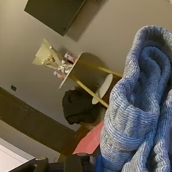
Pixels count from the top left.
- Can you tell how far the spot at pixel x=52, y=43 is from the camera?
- 231.9cm
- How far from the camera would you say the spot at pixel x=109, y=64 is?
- 227.7cm
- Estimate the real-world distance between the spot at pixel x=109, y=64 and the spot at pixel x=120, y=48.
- 25.5cm
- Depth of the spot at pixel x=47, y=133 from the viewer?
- 329.4cm
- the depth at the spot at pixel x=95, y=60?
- 230.5cm
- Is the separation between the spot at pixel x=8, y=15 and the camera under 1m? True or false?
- false
